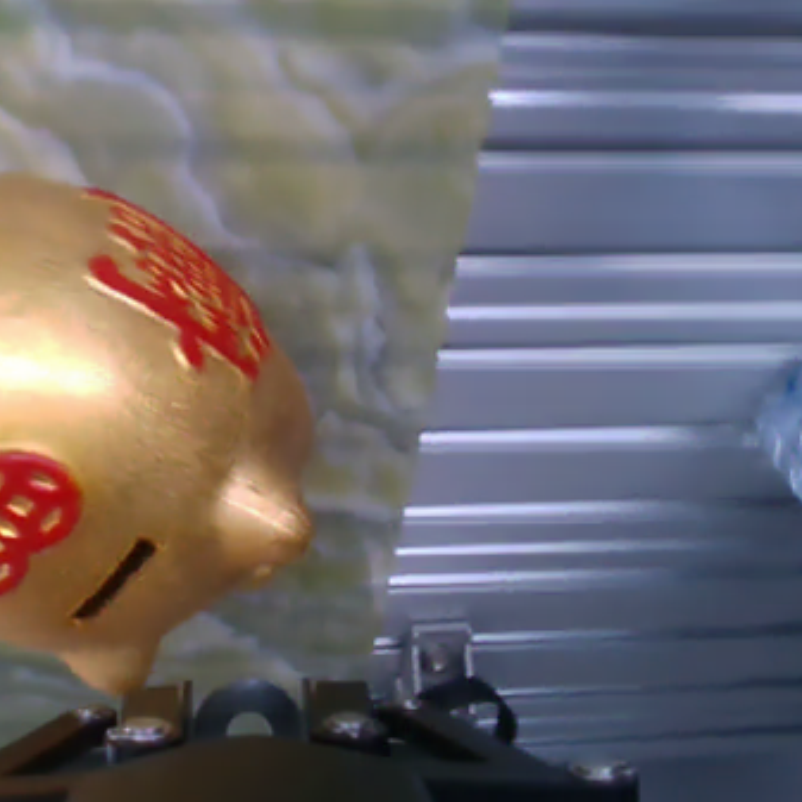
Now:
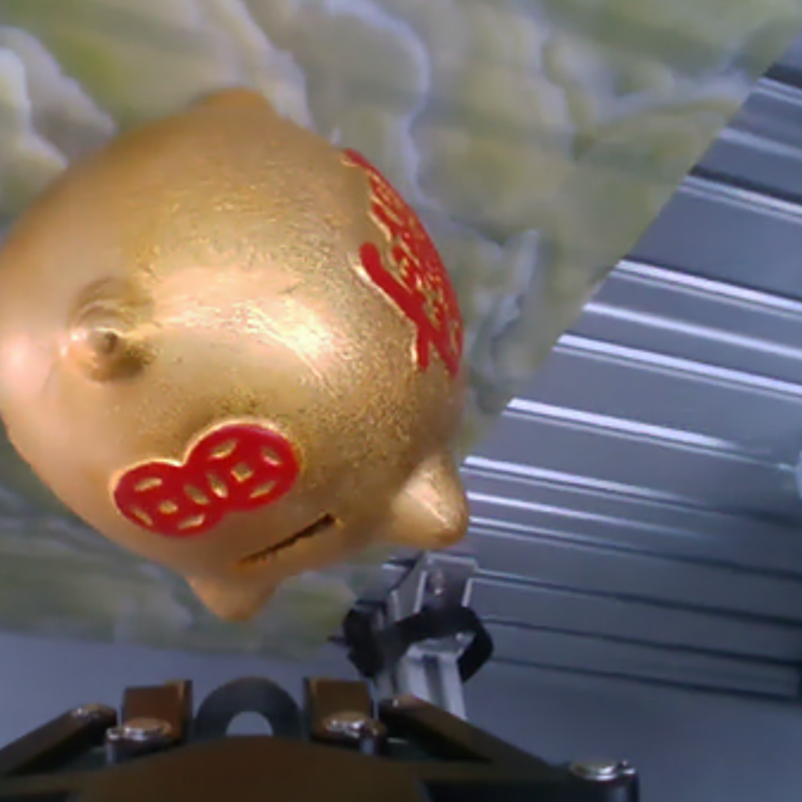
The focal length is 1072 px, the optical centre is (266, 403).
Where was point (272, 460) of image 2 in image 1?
[46, 484]
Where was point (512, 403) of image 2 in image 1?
[427, 437]
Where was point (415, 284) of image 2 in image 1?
[171, 290]
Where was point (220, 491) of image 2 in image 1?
[9, 532]
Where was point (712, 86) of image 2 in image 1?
[461, 53]
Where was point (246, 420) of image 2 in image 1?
[2, 446]
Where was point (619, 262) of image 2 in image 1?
[464, 259]
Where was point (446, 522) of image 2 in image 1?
[281, 526]
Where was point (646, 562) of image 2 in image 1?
[655, 585]
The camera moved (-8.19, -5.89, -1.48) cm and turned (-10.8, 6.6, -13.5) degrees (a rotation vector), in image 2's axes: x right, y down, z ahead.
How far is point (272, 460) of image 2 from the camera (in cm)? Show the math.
In image 1: (46, 484)
Lens distortion: small
Corrected for the turn = (46, 484) rotated by (10.8, -6.6, 13.5) degrees = (-77, 211)
Disparity in x = -77 - 272 = -349 px
Pixels from centre = -77 - 266 = -343 px
Depth = (focal length * move right - pixels from centre * move ahead) / disparity = (1072 * (-8.19) - (-343) * (-1.48)) / (-349) = (-8779.68 - 507.64) / (-349) = -9287.32 / (-349) = 26.6 cm
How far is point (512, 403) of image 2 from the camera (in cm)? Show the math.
In image 1: (427, 437)
Lens distortion: small
Corrected for the turn = (427, 437) rotated by (10.8, -6.6, 13.5) degrees = (315, 258)
Disparity in x = 315 - 512 = -197 px
Pixels from centre = 315 - 266 = 49 px
Depth = (focal length * move right - pixels from centre * move ahead) / disparity = (1072 * (-8.19) - 49 * (-1.48)) / (-197) = (-8779.68 - (-72.52)) / (-197) = -8707.16 / (-197) = 44.2 cm
